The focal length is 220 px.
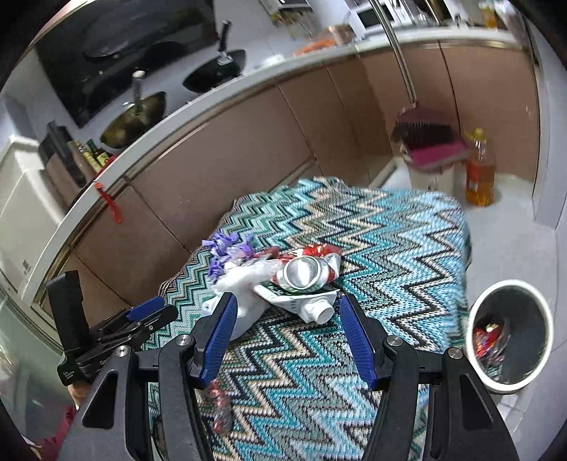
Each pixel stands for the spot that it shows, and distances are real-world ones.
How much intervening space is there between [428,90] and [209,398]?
4.230 feet

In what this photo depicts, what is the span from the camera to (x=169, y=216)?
1.803 ft

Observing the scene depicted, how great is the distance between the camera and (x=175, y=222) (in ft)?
1.854

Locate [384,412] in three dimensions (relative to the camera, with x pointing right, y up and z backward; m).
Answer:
(0.029, -0.052, -0.046)

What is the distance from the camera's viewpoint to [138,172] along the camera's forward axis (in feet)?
1.500

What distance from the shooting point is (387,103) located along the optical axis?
0.914 meters

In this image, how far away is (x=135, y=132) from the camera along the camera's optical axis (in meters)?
0.598

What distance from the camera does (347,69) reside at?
2.531 ft

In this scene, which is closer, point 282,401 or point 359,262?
point 282,401

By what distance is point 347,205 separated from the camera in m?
0.394

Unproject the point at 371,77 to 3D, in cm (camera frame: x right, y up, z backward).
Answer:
(43.9, 86.5, -84.7)

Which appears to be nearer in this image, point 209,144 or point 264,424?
point 264,424

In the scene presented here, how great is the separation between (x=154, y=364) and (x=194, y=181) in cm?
58.6

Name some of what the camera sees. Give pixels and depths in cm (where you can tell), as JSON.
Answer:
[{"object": "small red wrapper", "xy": [219, 408], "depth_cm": 20.2}, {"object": "round white-rimmed bin", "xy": [510, 283]}, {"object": "squeezed white tube", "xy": [312, 309], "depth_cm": 23.5}, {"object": "oil bottle", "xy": [478, 170]}]

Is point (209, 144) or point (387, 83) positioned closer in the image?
point (209, 144)

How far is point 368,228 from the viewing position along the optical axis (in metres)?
0.334

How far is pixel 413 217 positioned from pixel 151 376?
358mm

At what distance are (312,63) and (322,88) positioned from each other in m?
0.122
